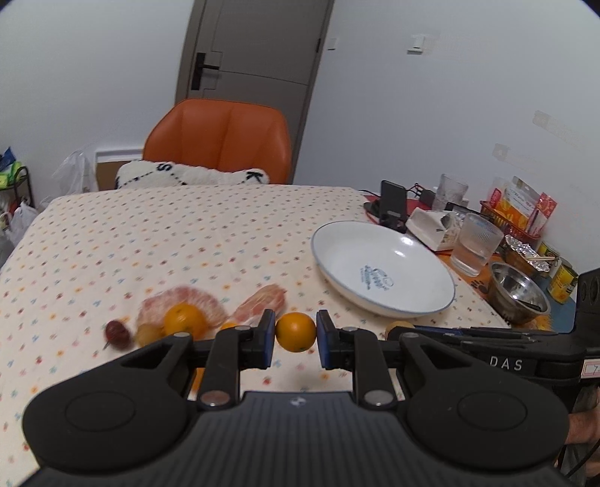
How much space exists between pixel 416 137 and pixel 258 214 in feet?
2.957

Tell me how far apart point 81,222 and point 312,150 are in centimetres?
159.2

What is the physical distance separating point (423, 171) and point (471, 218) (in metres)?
0.648

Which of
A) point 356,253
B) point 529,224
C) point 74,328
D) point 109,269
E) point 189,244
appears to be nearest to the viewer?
point 74,328

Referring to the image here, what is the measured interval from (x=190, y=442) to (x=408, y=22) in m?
1.506

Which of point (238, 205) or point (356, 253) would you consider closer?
point (356, 253)

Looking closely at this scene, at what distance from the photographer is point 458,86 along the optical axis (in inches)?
31.48

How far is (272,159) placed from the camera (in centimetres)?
78.9

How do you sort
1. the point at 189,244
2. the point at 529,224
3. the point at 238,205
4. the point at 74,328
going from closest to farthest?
the point at 74,328 < the point at 189,244 < the point at 238,205 < the point at 529,224

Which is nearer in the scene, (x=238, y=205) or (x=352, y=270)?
(x=352, y=270)

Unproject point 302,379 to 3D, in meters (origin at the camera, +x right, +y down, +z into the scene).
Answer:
(0.004, 0.113, 0.227)

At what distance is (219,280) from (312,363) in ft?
0.472

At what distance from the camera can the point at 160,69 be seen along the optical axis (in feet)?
3.980

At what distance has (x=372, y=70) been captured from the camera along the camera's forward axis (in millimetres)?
1184

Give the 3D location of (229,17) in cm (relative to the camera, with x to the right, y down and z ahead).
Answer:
(-40.2, -137.1, 117.8)

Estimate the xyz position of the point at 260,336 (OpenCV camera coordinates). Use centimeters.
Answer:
(-1.5, 3.5, 10.9)

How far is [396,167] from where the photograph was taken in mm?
1163

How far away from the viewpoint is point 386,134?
46.73 inches

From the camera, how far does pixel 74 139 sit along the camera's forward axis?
45.87 inches

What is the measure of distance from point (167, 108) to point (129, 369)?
5.694 feet

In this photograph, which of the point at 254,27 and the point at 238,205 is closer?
the point at 238,205

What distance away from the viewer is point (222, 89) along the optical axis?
1447 millimetres

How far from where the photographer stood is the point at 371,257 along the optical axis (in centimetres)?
41.7
